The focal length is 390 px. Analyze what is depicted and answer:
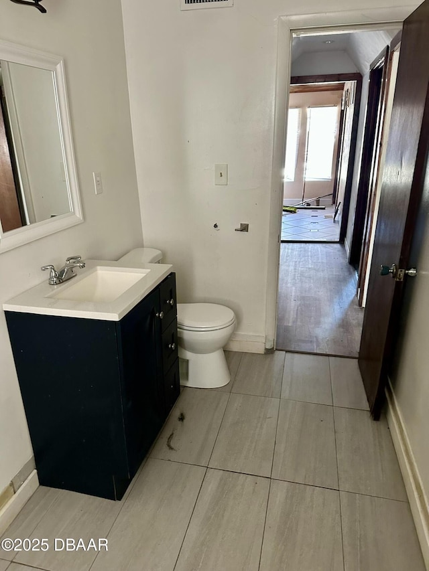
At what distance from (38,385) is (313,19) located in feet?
7.29

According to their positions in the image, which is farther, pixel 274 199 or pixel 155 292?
pixel 274 199

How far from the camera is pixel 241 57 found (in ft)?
7.11

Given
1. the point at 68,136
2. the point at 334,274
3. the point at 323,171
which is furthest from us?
the point at 323,171

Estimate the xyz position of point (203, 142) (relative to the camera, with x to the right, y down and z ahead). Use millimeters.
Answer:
(-68, -876, 2371)

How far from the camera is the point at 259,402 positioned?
223cm

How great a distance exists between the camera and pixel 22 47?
1479 mm

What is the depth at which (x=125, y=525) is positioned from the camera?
153 cm

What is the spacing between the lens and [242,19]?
2.10 metres

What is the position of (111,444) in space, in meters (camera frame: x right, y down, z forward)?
(-0.42, 0.64, 1.56)

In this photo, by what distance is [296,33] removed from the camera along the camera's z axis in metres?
2.12

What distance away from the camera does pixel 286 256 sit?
5.00 meters

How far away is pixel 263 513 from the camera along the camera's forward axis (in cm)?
158

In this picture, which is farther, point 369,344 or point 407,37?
point 369,344

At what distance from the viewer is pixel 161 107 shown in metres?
2.35

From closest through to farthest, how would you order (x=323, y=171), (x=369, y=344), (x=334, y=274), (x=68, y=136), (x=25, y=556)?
(x=25, y=556) → (x=68, y=136) → (x=369, y=344) → (x=334, y=274) → (x=323, y=171)

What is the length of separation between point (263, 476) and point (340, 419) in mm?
585

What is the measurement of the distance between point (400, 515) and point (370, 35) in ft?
12.0

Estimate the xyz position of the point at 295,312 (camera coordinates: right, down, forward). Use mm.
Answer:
(711, 234, 3375)

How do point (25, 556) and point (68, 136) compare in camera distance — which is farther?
point (68, 136)

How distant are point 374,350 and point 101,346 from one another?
1.48 meters

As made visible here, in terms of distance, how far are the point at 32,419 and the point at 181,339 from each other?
0.88 metres

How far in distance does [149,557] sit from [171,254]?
1756 mm
